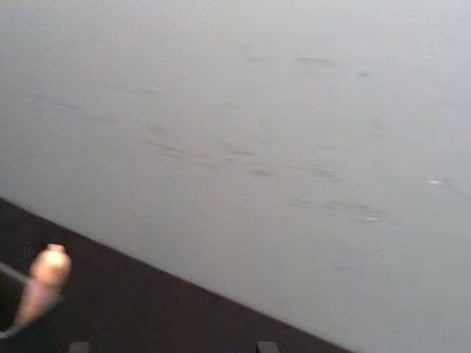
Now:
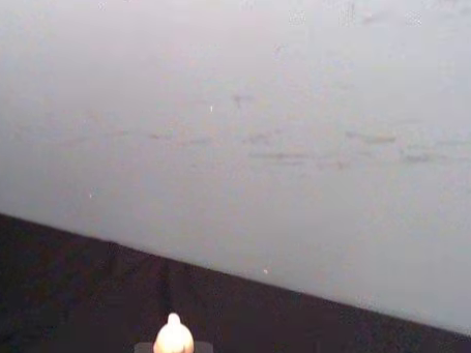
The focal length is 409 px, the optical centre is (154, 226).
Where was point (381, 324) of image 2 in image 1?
[212, 299]
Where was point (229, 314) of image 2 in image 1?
[95, 271]
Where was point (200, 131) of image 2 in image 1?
[108, 111]
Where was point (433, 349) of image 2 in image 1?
[243, 320]
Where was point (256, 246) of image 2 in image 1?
[131, 222]
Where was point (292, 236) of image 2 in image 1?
[162, 218]
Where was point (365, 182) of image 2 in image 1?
[225, 184]
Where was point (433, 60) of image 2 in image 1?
[285, 103]
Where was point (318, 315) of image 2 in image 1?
[167, 285]
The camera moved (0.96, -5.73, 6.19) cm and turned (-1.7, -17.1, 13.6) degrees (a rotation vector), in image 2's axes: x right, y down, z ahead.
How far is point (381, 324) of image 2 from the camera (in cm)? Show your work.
Same point in image 1: (212, 299)
Lens distortion: small
Without the rotation = (212, 299) rotated by (1.7, 17.1, -13.6) degrees = (361, 261)
Shift in y = 261 − 324 = -63 px
Pixels from centre = 261 − 226 = 35 px
Depth = (focal length × move down − pixels from centre × move ahead) / shift = (409 × (-5.73) − 35 × 6.19) / (-63) = (-2343.57 − 216.65) / (-63) = -2560.22 / (-63) = 40.6 cm
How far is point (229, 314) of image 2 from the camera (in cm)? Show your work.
Same point in image 1: (95, 271)
Lens distortion: small
Without the rotation = (95, 271) rotated by (1.7, 17.1, -13.6) degrees = (228, 257)
Shift in y = 257 − 314 = -57 px
Pixels from centre = 257 − 226 = 31 px
Depth = (focal length × move down − pixels from centre × move ahead) / shift = (409 × (-5.73) − 31 × 6.19) / (-57) = (-2343.57 − 191.89) / (-57) = -2535.46 / (-57) = 44.5 cm
